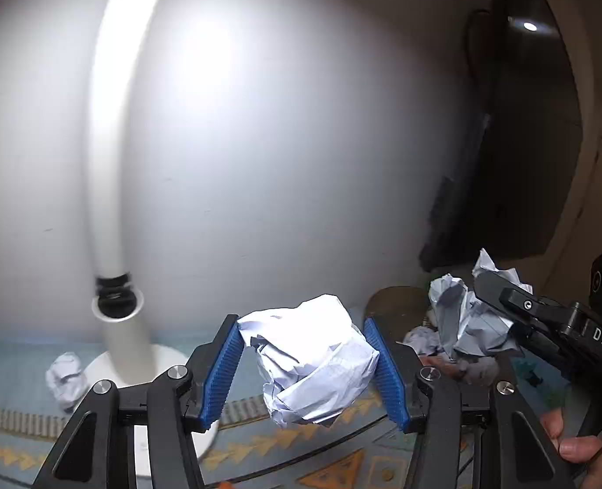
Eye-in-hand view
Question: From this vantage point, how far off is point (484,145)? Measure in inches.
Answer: 10.7 in

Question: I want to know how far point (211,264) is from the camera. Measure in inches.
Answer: 11.8 in

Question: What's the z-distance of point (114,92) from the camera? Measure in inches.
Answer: 4.9 in

